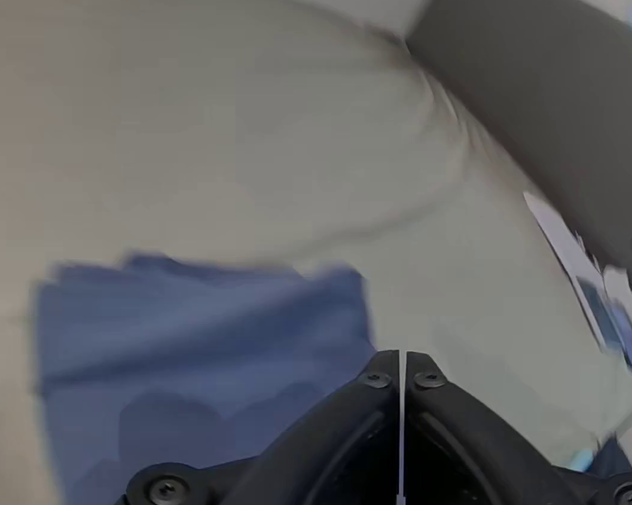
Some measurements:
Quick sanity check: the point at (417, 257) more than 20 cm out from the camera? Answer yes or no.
Yes

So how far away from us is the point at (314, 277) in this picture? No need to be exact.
31 cm

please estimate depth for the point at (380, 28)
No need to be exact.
122 cm

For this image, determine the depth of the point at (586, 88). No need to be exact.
56 cm

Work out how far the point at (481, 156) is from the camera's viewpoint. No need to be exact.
71 cm

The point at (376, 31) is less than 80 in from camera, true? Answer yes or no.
Yes

